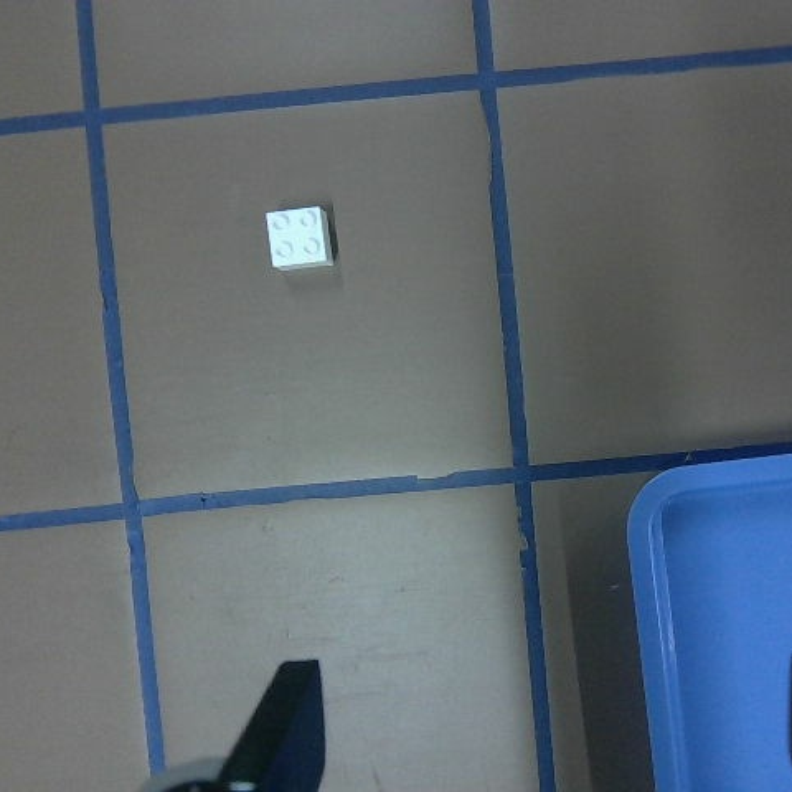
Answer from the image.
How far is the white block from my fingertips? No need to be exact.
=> The white block is 35 centimeters away.
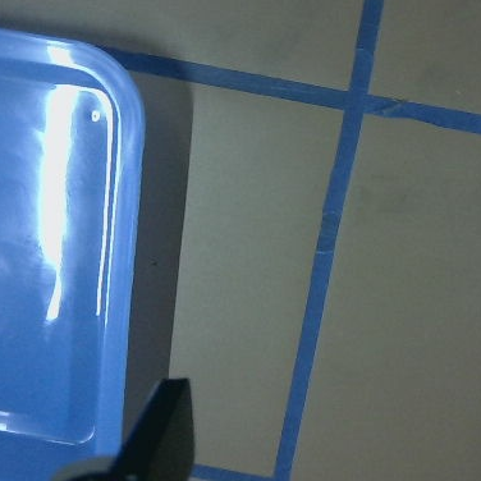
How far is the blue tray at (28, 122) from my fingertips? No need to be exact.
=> The blue tray is 25 centimeters away.
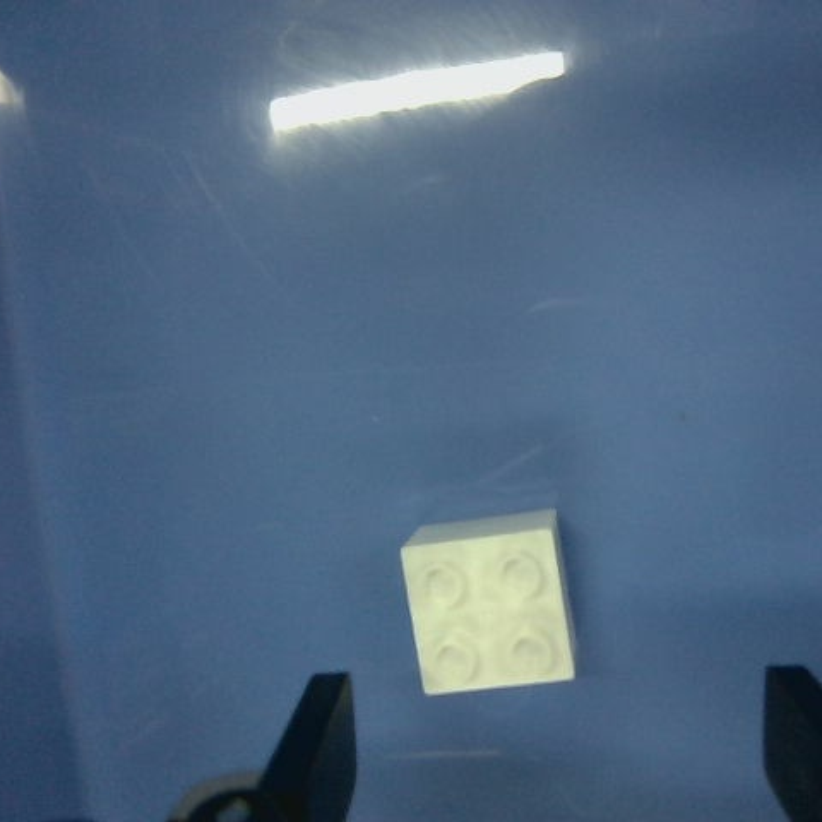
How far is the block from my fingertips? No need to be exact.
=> The block is 3 centimeters away.
